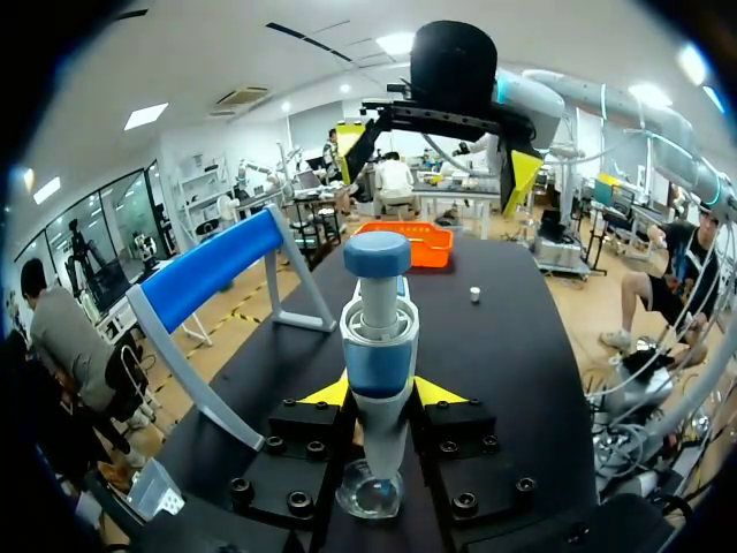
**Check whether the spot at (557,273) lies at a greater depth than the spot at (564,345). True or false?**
True

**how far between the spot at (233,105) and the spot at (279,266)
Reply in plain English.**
It comes to 3.32 metres.

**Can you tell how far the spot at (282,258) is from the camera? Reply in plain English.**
It's roughly 2.87 metres from the lens.

